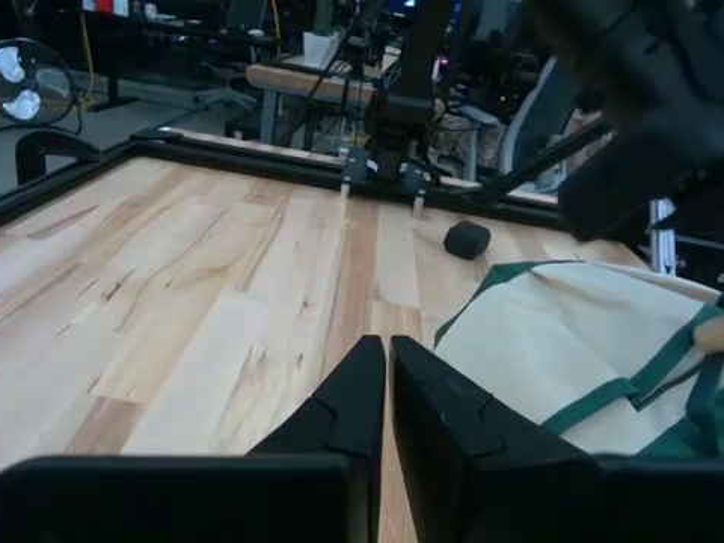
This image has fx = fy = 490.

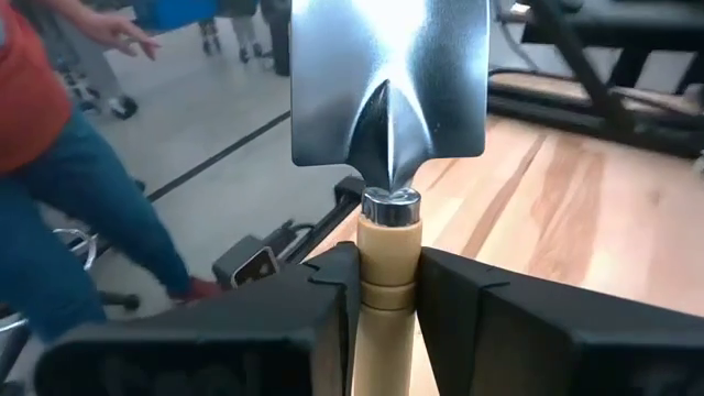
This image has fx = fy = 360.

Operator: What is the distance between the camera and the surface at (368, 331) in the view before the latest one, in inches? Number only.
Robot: 16.9
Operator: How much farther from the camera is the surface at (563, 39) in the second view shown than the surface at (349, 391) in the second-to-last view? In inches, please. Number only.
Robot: 14.4
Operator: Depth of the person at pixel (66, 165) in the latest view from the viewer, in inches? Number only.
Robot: 29.1
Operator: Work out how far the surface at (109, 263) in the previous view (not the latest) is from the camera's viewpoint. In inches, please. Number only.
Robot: 17.8
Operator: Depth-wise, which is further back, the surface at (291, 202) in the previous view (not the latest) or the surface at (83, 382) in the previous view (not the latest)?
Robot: surface at (291, 202) in the previous view (not the latest)
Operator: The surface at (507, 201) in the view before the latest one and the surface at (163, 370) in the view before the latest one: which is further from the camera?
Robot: surface at (507, 201) in the view before the latest one
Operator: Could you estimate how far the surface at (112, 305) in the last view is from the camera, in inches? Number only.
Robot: 50.0
